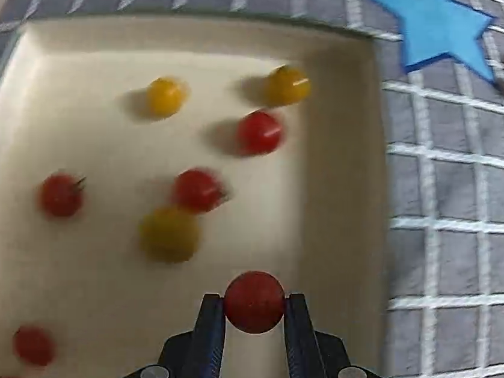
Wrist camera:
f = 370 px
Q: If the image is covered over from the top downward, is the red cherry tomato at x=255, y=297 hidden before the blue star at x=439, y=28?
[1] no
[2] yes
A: [1] no
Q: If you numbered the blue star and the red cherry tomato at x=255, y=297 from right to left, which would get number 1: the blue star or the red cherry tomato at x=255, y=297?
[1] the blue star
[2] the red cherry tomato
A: [1] the blue star
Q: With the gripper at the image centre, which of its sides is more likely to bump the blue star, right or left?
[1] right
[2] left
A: [1] right
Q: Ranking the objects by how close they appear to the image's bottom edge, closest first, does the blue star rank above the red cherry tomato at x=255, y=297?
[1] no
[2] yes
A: [1] no
